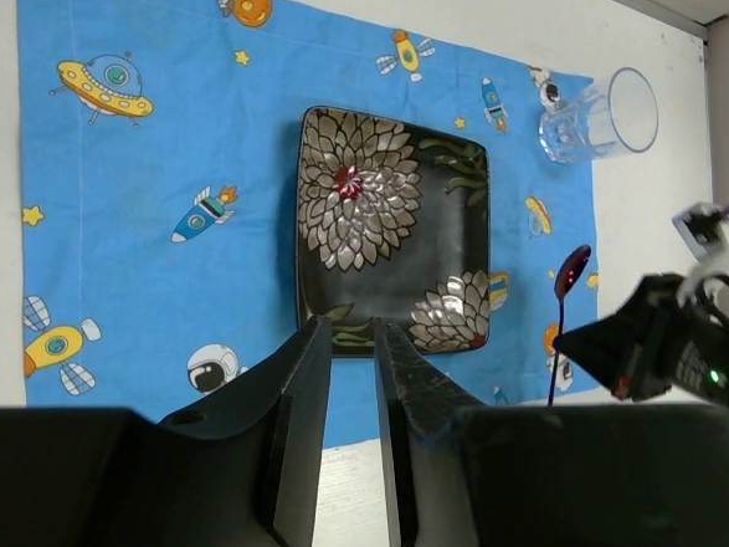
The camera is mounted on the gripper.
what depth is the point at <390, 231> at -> 0.415 metres
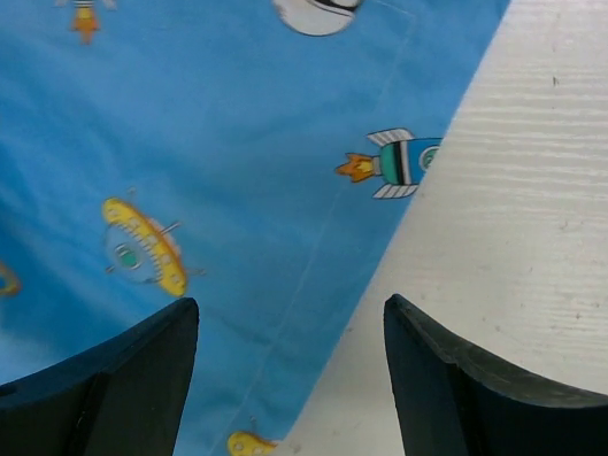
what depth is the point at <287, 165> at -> 0.184 metres
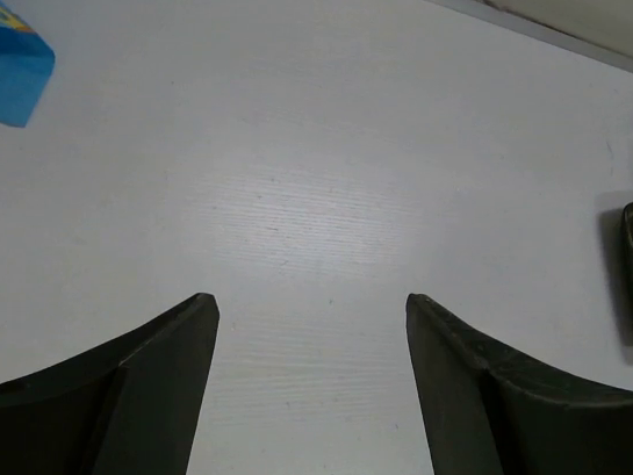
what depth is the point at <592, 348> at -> 0.505 metres
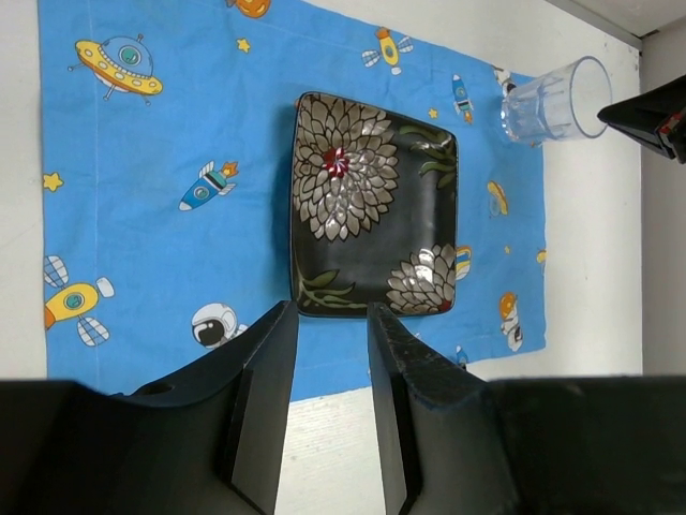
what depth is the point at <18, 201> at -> 0.266 metres
